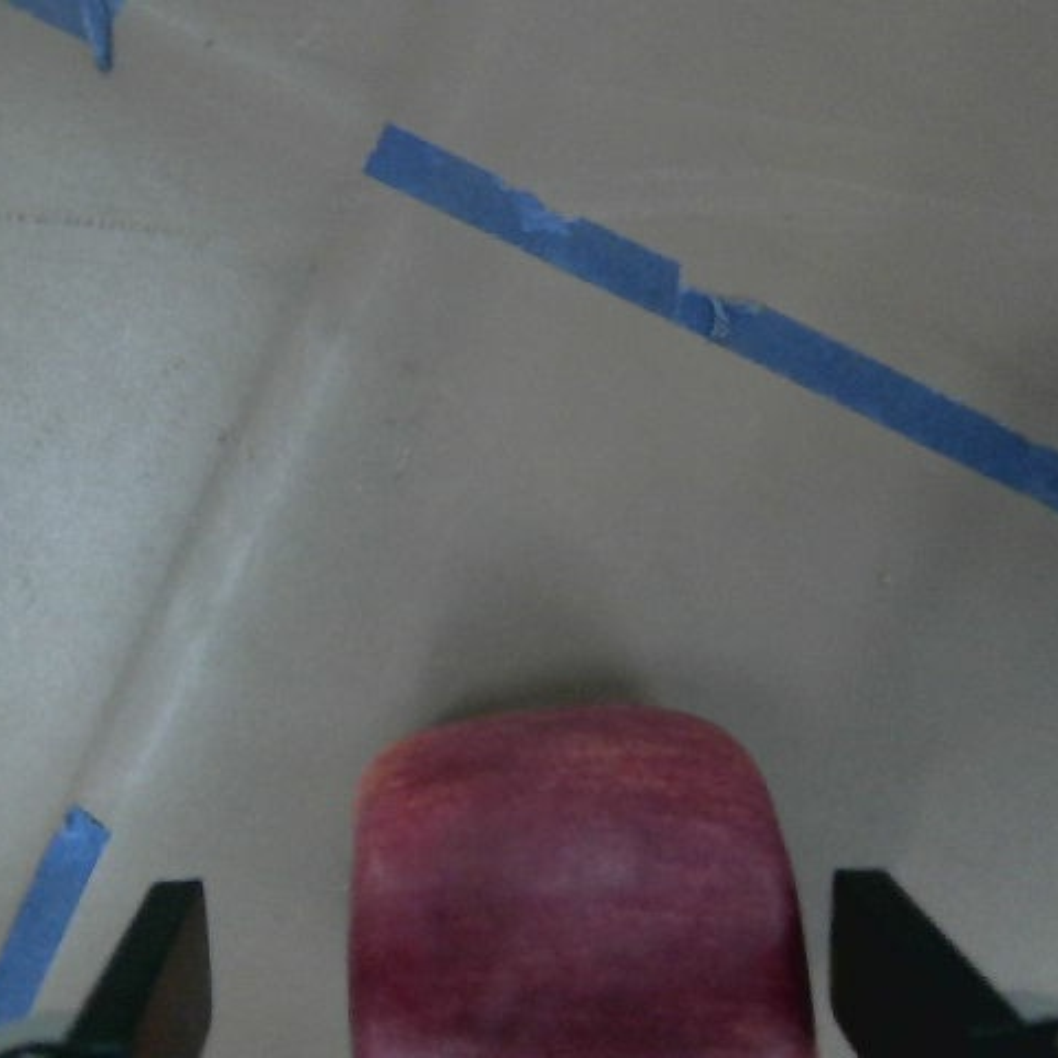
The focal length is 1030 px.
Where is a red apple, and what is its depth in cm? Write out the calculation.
Location: (576, 882)
Endpoints: (353, 881), (792, 881)
Span in the image = 792 - 353 = 439 px
Real span ≈ 6.0 cm
Depth = focal length × real span / span in the image = 1030 × 6.0 / 439 = 14.1 cm
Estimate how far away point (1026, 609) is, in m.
0.192
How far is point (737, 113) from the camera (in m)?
0.182
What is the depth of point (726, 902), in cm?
13.6
